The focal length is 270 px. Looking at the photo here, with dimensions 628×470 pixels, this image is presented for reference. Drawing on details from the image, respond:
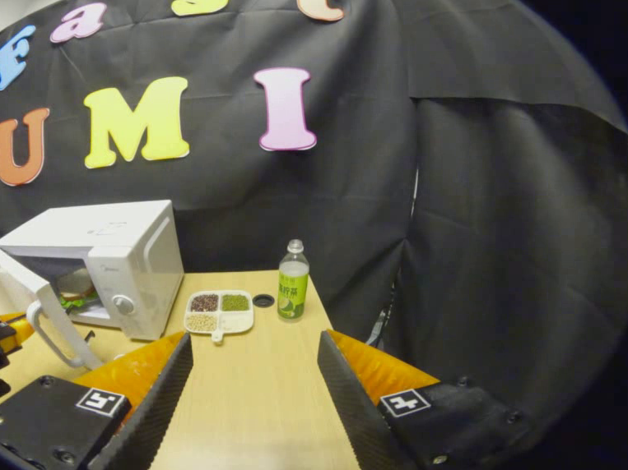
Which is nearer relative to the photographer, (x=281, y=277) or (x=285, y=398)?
(x=285, y=398)

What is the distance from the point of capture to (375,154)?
2.651 ft

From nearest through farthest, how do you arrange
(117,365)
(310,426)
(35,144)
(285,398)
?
1. (117,365)
2. (310,426)
3. (285,398)
4. (35,144)

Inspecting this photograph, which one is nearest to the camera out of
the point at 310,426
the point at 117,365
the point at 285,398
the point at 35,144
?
the point at 117,365

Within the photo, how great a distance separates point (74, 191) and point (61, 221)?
0.308 metres

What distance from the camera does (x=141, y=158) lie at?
2.201 ft

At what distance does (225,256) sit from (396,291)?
0.685m

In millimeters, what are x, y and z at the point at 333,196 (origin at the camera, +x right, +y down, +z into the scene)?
(67, -138, 846)

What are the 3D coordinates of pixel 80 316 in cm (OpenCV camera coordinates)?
(-52.1, 22.5, 40.2)

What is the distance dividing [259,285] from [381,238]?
0.473 m

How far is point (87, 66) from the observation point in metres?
0.455

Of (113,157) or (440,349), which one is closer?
(113,157)

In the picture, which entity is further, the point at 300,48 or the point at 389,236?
the point at 389,236

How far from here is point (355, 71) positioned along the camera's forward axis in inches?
27.41

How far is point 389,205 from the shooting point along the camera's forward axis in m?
0.884

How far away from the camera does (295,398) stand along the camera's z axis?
35.9 centimetres

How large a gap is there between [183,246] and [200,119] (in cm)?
48.1

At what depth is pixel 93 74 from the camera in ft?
1.578

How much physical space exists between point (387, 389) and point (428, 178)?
838mm

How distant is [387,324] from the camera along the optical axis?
1082mm

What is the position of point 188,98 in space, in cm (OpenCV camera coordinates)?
(-35.5, -48.8, 64.5)

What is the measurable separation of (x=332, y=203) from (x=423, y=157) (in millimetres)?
363

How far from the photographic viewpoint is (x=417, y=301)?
2.911 ft
